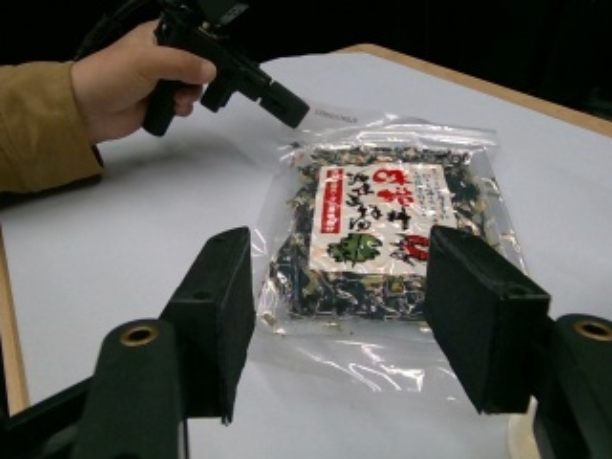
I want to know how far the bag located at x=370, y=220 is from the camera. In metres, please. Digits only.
0.295
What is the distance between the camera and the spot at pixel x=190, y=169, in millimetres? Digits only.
397
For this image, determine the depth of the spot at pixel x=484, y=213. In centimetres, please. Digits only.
30.1
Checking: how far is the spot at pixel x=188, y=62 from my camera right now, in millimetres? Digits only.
325
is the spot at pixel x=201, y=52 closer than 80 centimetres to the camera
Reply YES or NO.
YES.
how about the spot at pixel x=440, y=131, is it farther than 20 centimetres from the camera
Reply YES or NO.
YES.
